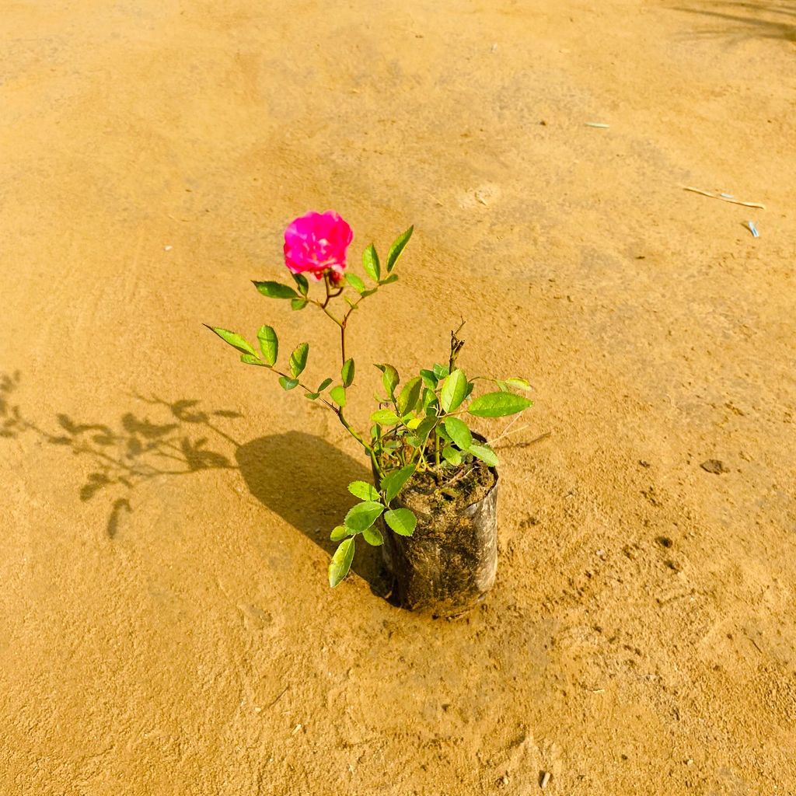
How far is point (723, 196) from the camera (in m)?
1.431
